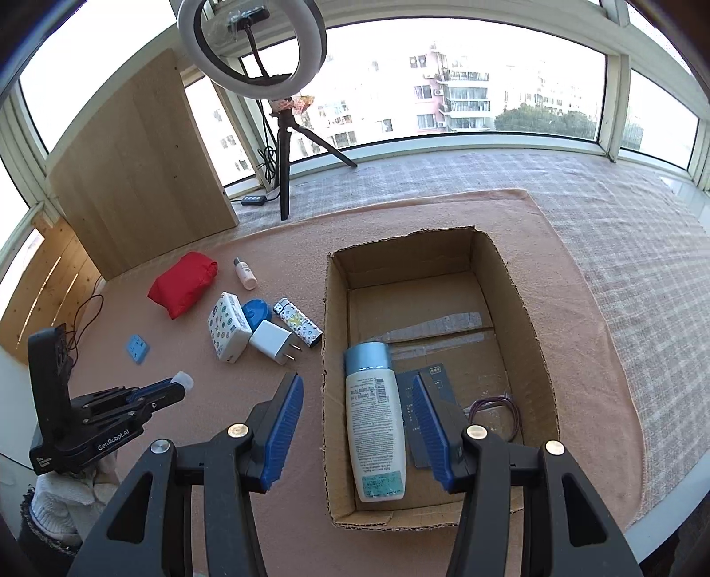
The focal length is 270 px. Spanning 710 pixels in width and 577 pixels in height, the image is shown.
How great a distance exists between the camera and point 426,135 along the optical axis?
1.642 ft

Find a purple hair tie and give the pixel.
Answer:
(497, 406)

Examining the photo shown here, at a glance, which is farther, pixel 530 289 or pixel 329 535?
pixel 530 289

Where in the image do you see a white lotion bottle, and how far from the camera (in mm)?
(375,426), 204 mm

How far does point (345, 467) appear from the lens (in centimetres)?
19.4

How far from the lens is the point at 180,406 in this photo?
290 mm

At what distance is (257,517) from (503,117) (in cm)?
80.5

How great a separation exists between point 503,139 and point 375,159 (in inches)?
12.00

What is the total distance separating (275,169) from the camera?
1.567 feet

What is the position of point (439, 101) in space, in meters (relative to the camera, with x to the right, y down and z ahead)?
(0.175, -0.433, 0.433)

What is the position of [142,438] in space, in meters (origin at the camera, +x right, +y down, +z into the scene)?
(-0.309, 0.188, 0.272)

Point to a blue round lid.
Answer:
(256, 312)

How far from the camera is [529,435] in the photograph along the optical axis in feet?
0.585

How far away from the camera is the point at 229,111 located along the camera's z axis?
37.4cm

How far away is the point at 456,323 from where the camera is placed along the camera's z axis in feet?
0.877

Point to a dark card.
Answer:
(437, 377)

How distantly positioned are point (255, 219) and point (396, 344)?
37.9 centimetres

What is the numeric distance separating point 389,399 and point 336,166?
493mm

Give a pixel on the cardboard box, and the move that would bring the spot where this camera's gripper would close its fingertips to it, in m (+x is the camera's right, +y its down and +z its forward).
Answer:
(331, 311), offset (-0.024, -0.033, 0.124)

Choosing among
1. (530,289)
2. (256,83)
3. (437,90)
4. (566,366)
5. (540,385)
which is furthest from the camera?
(437,90)

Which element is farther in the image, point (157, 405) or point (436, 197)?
point (436, 197)

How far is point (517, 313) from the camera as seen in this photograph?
207mm
